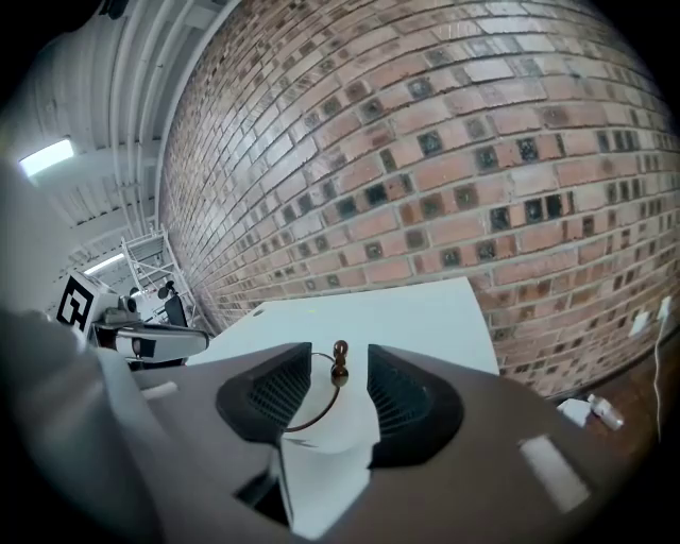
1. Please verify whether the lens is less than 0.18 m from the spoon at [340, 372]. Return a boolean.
True
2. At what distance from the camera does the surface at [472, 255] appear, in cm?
About 28.8 cm.
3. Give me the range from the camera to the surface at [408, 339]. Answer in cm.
About 24.5 cm.
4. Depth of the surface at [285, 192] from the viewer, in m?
About 0.439 m.
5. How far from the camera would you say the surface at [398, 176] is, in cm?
About 29.7 cm.
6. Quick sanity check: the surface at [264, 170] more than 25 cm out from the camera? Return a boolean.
True
